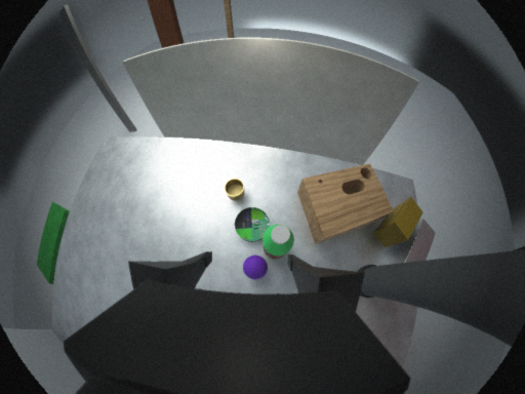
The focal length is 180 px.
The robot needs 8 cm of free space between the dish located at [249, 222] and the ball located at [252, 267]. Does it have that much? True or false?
false
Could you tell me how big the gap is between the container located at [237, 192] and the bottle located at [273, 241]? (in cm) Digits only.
13
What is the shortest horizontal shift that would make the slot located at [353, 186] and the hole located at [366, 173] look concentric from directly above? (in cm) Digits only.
7
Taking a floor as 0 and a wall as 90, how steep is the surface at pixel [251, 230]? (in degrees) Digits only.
0
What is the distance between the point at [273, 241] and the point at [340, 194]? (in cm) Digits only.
21
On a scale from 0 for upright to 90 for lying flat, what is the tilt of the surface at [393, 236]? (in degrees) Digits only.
0
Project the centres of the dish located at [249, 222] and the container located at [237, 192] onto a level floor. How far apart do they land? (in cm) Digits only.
11
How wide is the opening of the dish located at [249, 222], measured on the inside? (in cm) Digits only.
9
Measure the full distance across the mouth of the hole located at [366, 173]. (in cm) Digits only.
4
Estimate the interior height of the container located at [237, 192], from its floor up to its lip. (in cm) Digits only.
3
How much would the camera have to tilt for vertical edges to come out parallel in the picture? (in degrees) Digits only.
66
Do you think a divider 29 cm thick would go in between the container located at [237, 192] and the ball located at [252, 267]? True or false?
false
